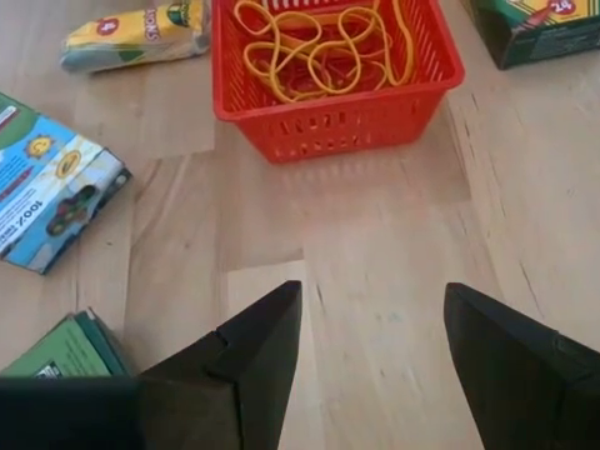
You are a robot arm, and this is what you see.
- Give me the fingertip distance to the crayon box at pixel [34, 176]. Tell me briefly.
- The distance from the fingertips to the crayon box at pixel [34, 176] is 0.201 m.
